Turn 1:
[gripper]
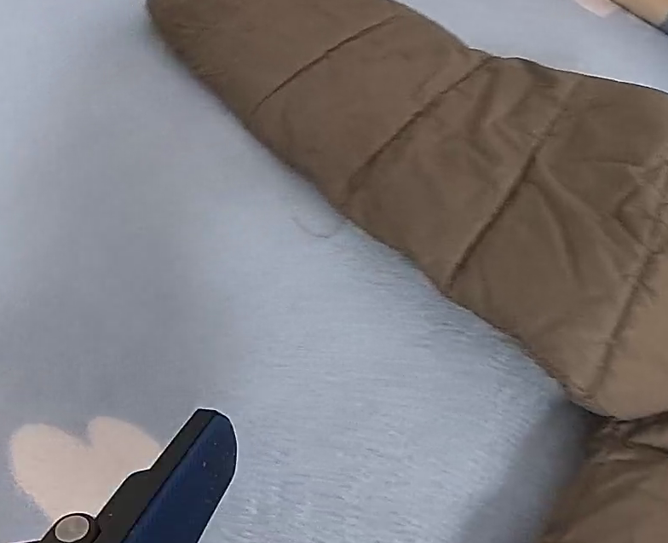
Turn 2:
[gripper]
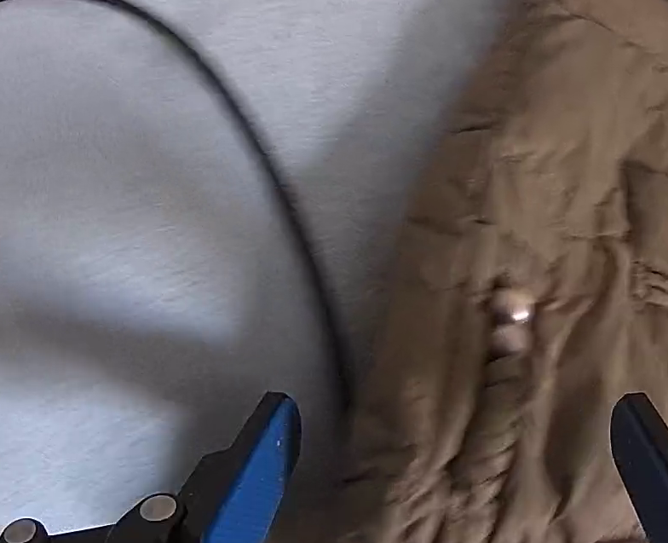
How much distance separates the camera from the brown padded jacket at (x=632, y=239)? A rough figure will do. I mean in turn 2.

15 cm

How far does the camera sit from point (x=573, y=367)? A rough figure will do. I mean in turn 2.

13 cm

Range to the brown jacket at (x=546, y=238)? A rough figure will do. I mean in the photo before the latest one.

21 cm

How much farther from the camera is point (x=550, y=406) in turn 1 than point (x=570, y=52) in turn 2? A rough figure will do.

7 cm

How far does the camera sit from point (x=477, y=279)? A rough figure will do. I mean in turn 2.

12 cm

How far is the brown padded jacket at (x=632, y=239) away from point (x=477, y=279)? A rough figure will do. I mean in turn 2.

7 cm

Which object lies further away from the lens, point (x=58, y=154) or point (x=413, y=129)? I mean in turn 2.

Point (x=413, y=129)

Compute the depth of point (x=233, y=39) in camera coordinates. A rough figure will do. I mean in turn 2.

15 cm

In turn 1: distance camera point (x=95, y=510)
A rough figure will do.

19 cm

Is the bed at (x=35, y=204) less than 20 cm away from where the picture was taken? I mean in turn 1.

No

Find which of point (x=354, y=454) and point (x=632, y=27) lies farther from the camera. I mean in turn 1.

Point (x=632, y=27)

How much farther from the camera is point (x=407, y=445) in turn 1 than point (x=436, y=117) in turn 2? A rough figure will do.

4 cm

